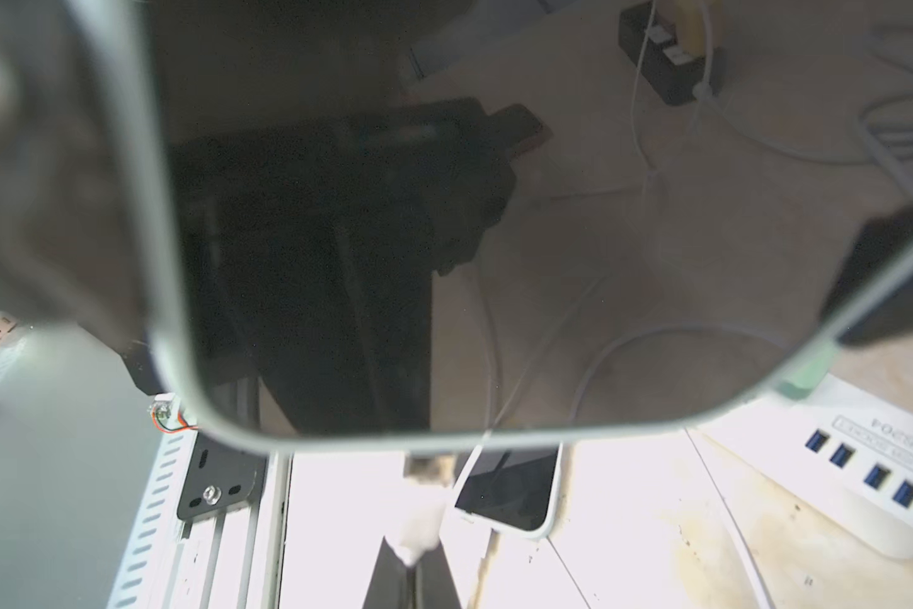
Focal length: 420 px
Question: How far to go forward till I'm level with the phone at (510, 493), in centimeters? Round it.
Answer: 11 cm

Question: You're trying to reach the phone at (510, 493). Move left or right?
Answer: right

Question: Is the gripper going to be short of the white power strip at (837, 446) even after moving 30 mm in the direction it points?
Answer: yes

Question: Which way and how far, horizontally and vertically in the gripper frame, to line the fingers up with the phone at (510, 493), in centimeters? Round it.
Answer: 5 cm to the right, 12 cm down

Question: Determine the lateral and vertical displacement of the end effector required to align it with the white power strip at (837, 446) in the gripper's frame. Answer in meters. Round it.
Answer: 0.19 m to the right, 0.05 m down

